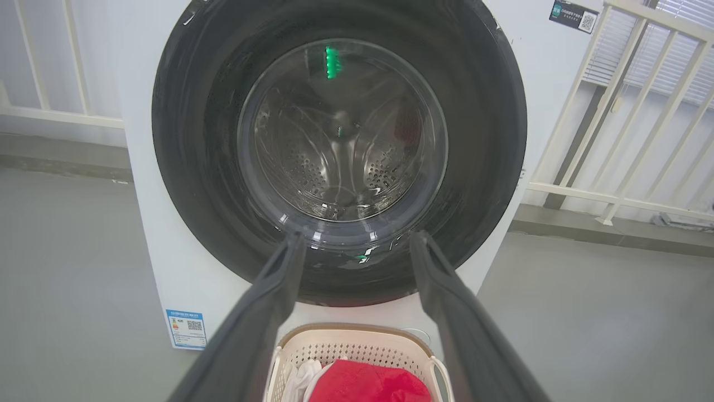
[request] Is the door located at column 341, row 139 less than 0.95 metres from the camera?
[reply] Yes.
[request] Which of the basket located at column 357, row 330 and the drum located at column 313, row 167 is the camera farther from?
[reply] The basket.
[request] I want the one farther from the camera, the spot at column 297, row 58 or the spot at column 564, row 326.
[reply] The spot at column 564, row 326.
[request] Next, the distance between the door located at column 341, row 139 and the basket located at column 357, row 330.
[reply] 0.377 metres.
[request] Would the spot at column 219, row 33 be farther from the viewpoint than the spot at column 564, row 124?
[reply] No.
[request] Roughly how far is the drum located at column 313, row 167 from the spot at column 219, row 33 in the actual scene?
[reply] 0.218 metres.
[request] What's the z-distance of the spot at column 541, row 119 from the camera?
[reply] 0.396 metres.
